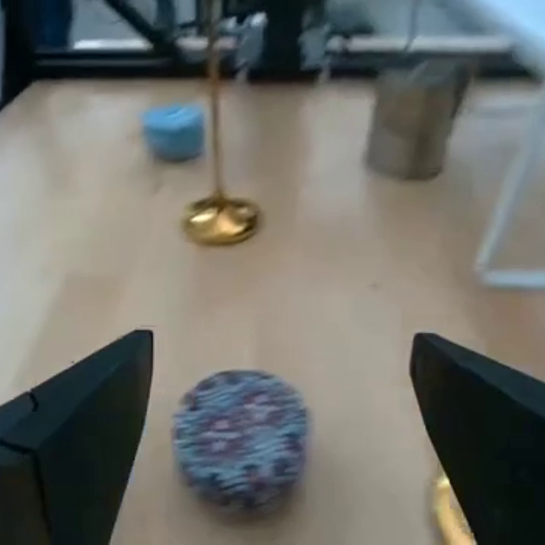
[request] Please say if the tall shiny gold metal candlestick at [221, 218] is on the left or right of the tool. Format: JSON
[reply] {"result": "left"}
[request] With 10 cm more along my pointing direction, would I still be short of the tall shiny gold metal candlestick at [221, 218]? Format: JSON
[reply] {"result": true}
